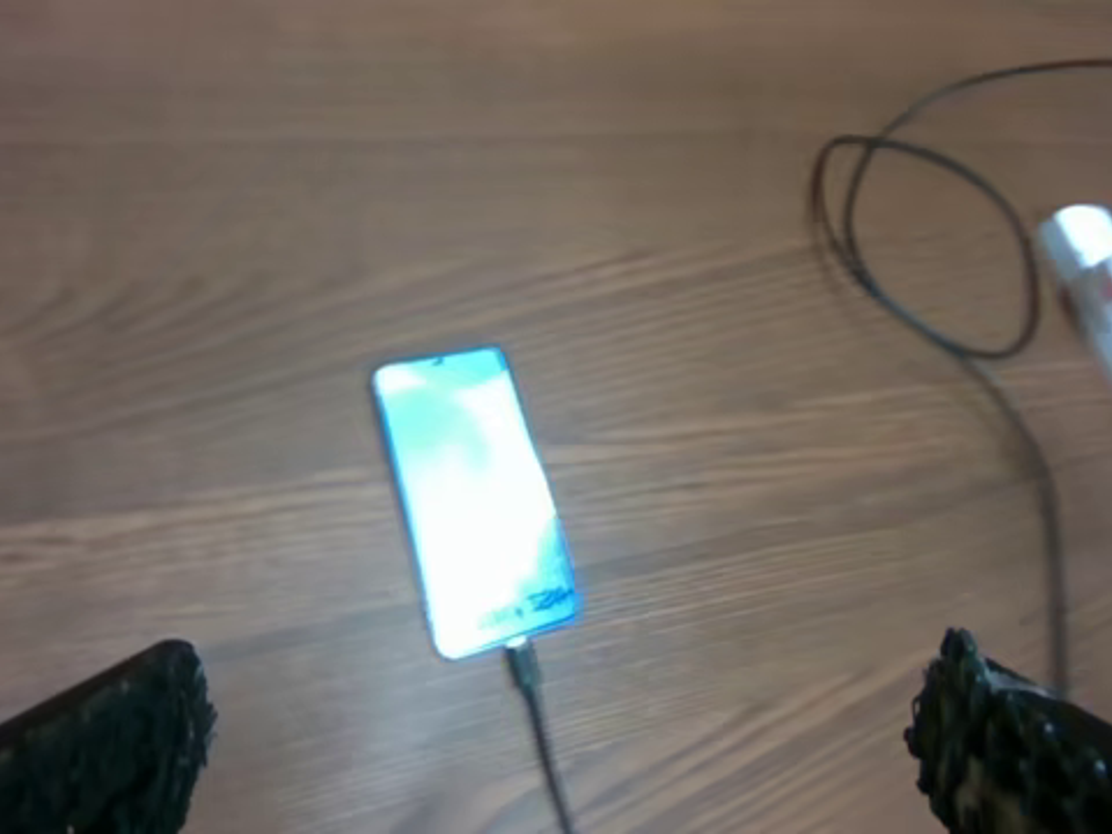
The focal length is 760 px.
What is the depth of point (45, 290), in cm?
38.0
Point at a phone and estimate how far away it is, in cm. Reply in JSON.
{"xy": [489, 547], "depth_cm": 39.2}
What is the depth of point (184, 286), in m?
0.400
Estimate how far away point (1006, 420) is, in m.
0.538
